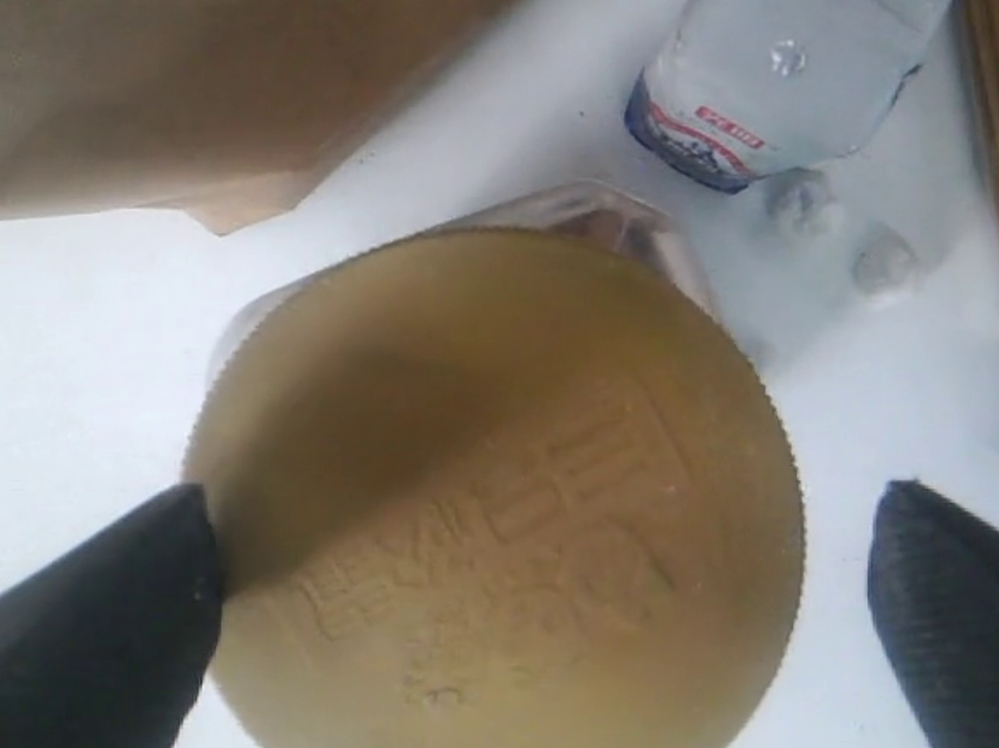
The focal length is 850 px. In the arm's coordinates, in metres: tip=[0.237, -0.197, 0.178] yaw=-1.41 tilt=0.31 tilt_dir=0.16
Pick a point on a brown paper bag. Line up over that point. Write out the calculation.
Brown paper bag: at (199, 78)
Spot straight below the gripper: (544, 544)
Error right in the picture: about -0.061 m
Error up in the picture: about 0.072 m
Picture right, in the arm's axes = (cos(yaw), sin(yaw)) = (cos(-1.41), sin(-1.41)) = (0.160, -0.987)
Picture up, in the arm's axes = (-sin(yaw), cos(yaw)) = (0.987, 0.160)
Move = error right * picture right + error up * picture up = -0.061 * (0.160, -0.987) + 0.072 * (0.987, 0.160) = (0.061, 0.072) m
Goal = tip + move = (0.237, -0.197) + (0.061, 0.072) = (0.298, -0.125) m
Distance to move = sqrt(0.061^2 + 0.072^2) = 0.094 m
Lined up before the move (within 0.02 m)? 0.094 >= 0.02, so no
